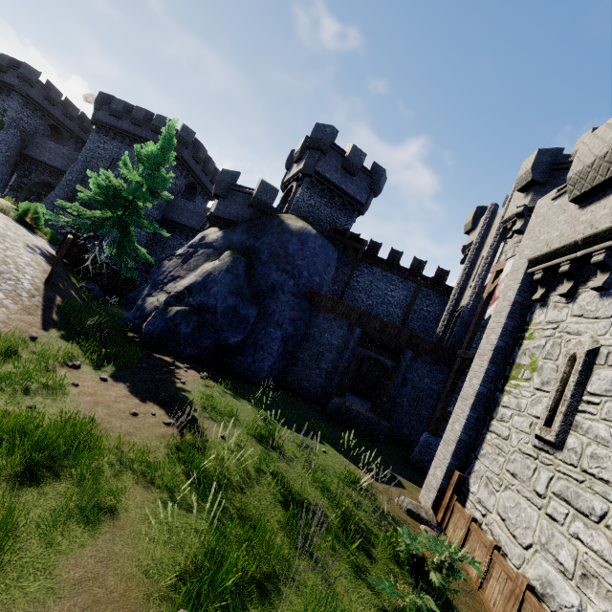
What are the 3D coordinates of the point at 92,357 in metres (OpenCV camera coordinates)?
(-6.62, 1.58, 9.48)

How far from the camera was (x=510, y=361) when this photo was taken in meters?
9.09

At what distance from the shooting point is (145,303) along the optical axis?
16016mm

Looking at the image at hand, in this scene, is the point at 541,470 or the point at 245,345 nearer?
the point at 541,470

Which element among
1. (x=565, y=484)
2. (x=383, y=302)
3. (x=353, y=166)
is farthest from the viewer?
(x=383, y=302)

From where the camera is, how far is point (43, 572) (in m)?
3.40

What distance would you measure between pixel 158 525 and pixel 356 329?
45.4 ft

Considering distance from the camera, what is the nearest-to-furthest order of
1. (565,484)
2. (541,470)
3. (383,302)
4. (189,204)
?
(565,484) < (541,470) < (383,302) < (189,204)

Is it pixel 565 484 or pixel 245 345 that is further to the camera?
pixel 245 345

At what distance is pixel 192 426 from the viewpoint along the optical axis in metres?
7.96

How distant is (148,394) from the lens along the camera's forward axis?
9.03m

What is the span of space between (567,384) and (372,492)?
18.4 feet

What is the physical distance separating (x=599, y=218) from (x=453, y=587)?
8787 millimetres

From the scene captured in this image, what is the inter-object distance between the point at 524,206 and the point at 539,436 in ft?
46.7

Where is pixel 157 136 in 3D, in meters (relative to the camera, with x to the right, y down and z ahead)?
(-15.34, -17.51, 31.56)

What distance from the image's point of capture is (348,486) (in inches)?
332

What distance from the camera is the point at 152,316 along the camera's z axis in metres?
14.9

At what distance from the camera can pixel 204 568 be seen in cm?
423

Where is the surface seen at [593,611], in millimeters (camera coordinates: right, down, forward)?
(4262, 4532, 4539)

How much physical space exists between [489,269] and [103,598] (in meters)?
20.5

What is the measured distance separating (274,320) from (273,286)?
2056 mm

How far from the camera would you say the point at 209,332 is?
14.7m

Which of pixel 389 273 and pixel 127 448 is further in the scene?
pixel 389 273
